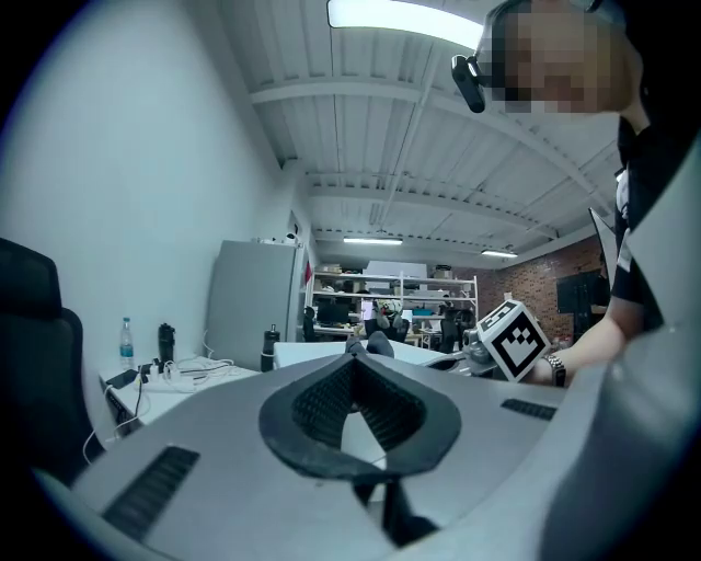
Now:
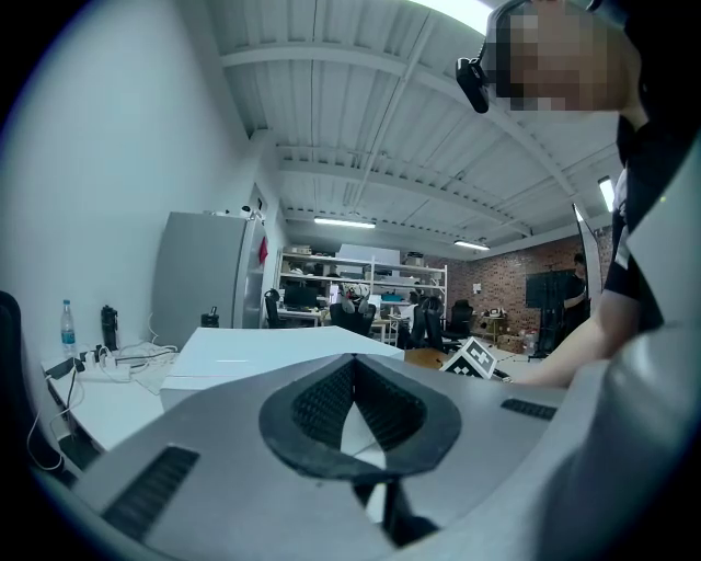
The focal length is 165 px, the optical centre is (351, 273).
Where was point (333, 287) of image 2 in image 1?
[365, 303]
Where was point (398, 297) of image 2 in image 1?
[428, 311]
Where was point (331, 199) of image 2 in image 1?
[358, 220]
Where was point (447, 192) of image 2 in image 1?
[470, 204]
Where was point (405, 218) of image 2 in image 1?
[431, 232]
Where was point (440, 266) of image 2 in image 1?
[469, 277]
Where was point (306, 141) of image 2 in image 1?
[333, 168]
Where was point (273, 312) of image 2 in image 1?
[309, 329]
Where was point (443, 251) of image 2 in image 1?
[470, 262]
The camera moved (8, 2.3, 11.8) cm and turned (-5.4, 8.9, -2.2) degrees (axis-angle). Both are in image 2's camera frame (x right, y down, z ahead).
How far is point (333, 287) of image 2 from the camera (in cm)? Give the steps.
Same point in image 1: (365, 303)
Lens distortion: small
Corrected for the turn = (365, 303) rotated by (5.4, -8.9, 2.2) degrees = (338, 287)
Disparity in x = 338 − 333 = 5 px, too small to triangulate
Depth by eye ≈ 295.9 cm
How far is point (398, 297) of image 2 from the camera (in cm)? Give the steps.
Same point in image 1: (428, 311)
Lens distortion: small
Corrected for the turn = (428, 311) rotated by (5.4, -8.9, 2.2) degrees = (397, 295)
Disparity in y = 295 − 297 = -2 px, too small to triangulate
Depth by eye ≈ 355.0 cm
